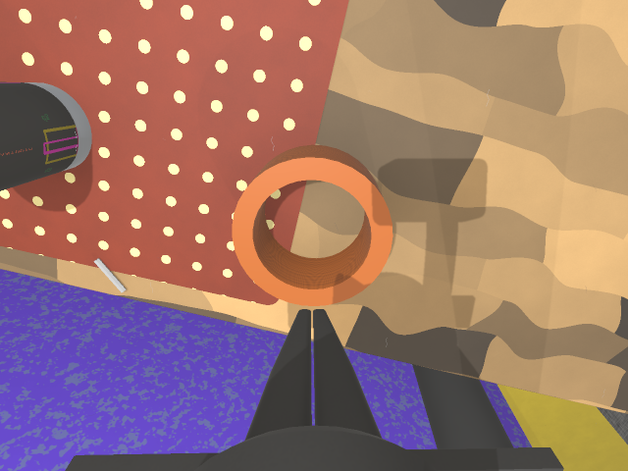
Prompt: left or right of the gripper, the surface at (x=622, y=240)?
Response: Right.

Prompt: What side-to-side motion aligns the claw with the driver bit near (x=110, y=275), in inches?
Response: Left: 6.6 inches.

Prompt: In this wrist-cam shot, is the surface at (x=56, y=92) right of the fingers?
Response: No.

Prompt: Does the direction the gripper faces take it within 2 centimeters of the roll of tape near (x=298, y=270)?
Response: No.

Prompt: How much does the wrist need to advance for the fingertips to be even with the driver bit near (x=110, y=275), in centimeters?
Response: Approximately 13.5 centimeters.

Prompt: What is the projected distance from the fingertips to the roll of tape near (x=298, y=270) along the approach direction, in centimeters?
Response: Approximately 10.7 centimeters.

